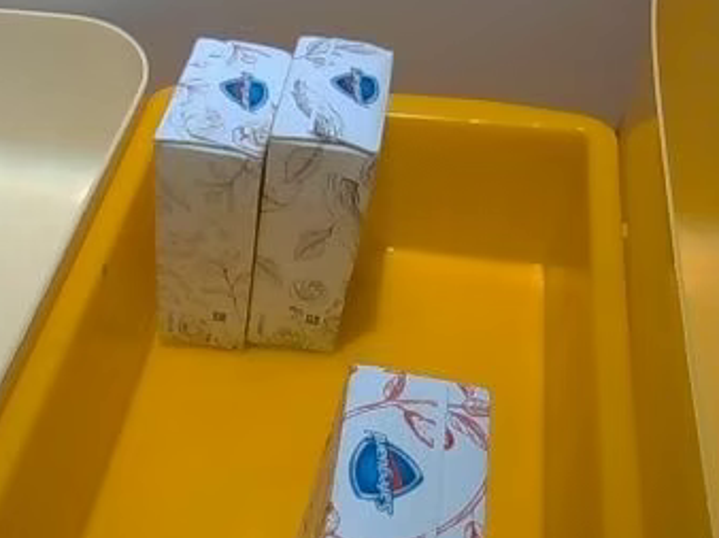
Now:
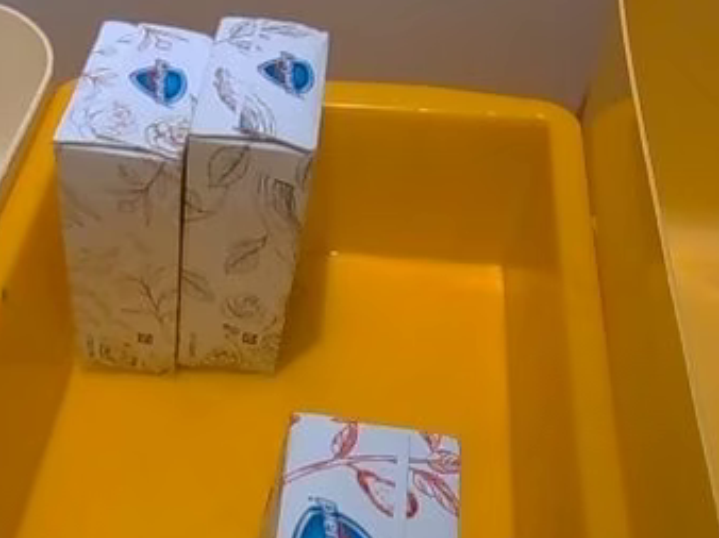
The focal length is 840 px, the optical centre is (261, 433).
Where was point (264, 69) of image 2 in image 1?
[336, 82]
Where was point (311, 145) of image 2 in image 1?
[375, 148]
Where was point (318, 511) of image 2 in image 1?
[371, 441]
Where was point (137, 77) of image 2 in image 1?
[226, 87]
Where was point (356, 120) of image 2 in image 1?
[415, 128]
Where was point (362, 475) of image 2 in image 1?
[408, 414]
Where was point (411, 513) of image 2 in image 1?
[448, 446]
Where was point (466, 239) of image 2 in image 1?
[511, 239]
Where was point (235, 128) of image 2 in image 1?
[309, 132]
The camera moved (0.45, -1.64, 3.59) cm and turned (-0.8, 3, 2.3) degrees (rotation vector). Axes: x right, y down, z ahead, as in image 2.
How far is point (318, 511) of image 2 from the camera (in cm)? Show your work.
Match in image 1: (371, 441)
Lens distortion: small
Without the rotation = (371, 441) rotated by (0.8, -3, -2.3) degrees = (327, 426)
Shift in y = 426 - 511 = -85 px
Pixels from centre = 426 - 433 = -7 px
Depth = (focal length · move down - pixels from centre · move ahead) / shift = (840 · (-1.64) - (-7) · 3.59) / (-85) = (-1377.6 - (-25.13)) / (-85) = -1352.47 / (-85) = 15.9 cm
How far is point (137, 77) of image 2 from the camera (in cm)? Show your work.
Match in image 1: (226, 87)
Lens distortion: small
Without the rotation = (226, 87) rotated by (0.8, -3, -2.3) degrees = (167, 74)
Shift in x = 167 - 137 = 30 px
Pixels from centre = 167 - 261 = -94 px
Depth = (focal length · move right - pixels from centre · move ahead) / shift = (840 · 0.45 - (-94) · 3.59) / 30 = (378 - (-337.46)) / 30 = 715.46 / 30 = 23.8 cm
